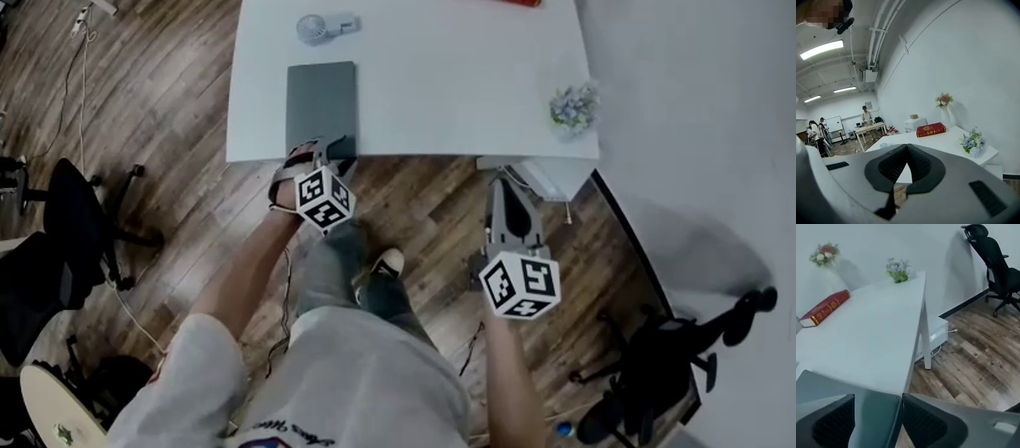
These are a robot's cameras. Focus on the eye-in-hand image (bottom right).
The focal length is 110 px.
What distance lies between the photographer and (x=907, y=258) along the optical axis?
0.870 metres

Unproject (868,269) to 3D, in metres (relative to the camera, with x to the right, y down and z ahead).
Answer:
(-0.288, -0.525, 0.756)

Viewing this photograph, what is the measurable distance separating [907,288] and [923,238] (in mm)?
833

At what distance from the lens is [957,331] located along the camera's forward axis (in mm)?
1256

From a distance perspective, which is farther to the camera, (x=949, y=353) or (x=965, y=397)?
(x=949, y=353)

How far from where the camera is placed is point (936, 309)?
1337mm

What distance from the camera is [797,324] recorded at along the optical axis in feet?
1.920

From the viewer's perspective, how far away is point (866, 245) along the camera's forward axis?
0.656 metres

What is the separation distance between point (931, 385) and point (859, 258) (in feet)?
3.732

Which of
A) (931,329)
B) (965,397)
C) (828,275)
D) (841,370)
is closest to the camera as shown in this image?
(841,370)

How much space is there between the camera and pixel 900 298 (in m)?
0.348

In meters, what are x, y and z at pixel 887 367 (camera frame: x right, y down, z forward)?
(-0.029, 0.048, 0.161)

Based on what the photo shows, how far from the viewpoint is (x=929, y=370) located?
0.971 metres

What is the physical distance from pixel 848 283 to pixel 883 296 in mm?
545

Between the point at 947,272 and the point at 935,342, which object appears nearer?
the point at 935,342

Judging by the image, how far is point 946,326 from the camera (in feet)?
3.376

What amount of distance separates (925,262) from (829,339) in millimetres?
1074

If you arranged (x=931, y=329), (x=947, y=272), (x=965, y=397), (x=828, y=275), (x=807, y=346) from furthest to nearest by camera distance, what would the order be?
1. (x=947, y=272)
2. (x=931, y=329)
3. (x=965, y=397)
4. (x=828, y=275)
5. (x=807, y=346)

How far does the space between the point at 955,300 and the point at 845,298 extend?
135.1 centimetres

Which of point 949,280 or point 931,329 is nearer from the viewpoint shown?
point 931,329

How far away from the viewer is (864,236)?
61.5 centimetres

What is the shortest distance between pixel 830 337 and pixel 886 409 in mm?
268

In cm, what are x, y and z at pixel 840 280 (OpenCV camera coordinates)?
(-38.8, -34.1, 54.2)
